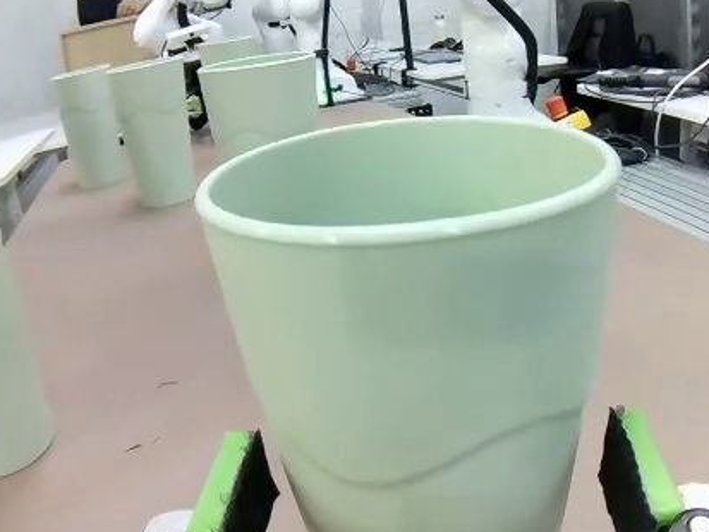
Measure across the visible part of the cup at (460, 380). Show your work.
Real size: about 6.8 cm
Edges: (251, 380), (593, 380)
Size in the image = 593 - 251 = 342 px
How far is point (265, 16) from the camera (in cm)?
281.6
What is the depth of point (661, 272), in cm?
41.4
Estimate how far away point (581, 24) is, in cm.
287.3
